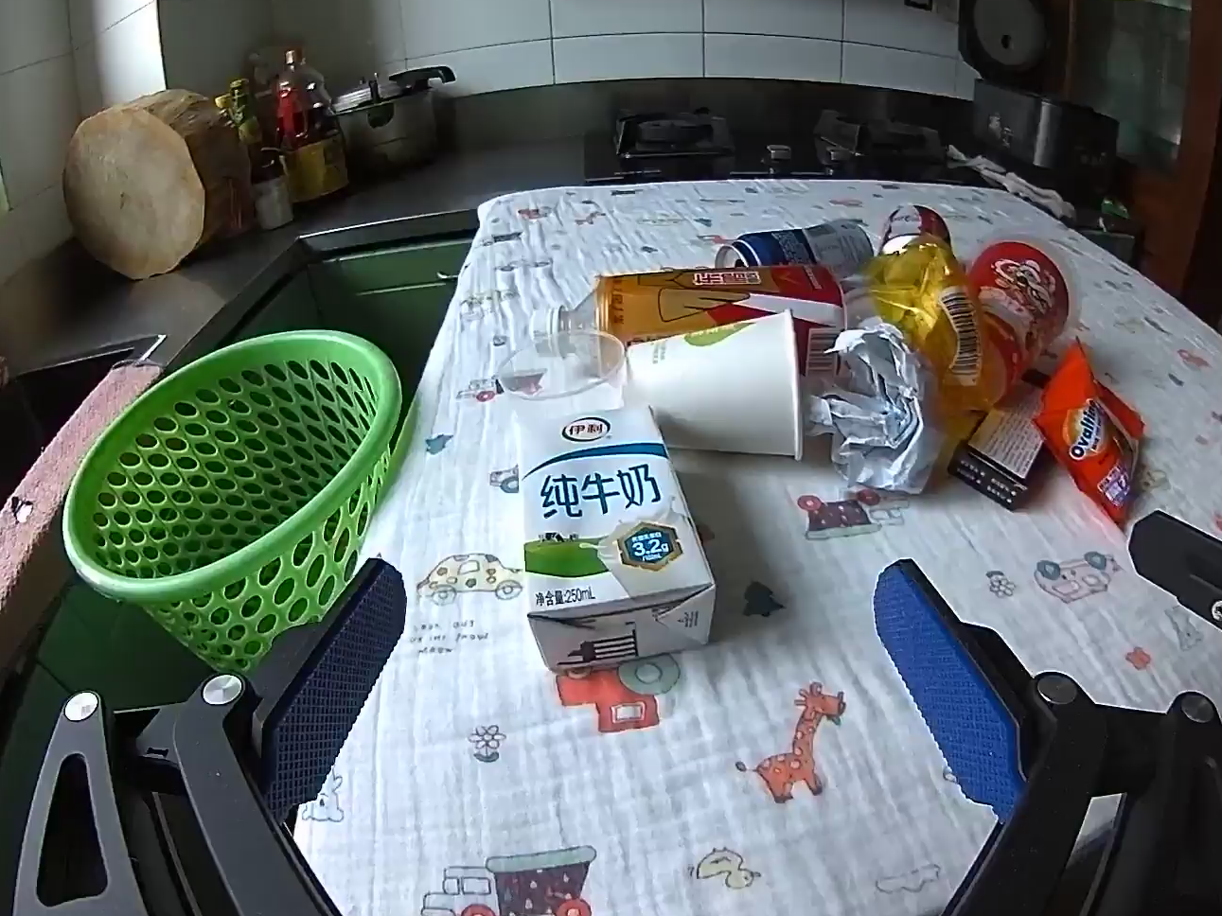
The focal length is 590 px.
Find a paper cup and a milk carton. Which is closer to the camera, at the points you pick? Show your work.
Paper cup: at (721, 389), depth ≈ 26.3 cm
Milk carton: at (616, 572), depth ≈ 19.0 cm
Compare the depths: 19.0 < 26.3
Answer: milk carton
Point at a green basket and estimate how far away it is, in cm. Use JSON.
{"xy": [221, 504], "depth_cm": 40.9}
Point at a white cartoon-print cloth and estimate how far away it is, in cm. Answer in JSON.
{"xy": [505, 820], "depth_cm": 15.1}
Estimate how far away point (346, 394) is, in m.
0.41
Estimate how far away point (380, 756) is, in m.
0.17
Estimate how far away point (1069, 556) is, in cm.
22.1
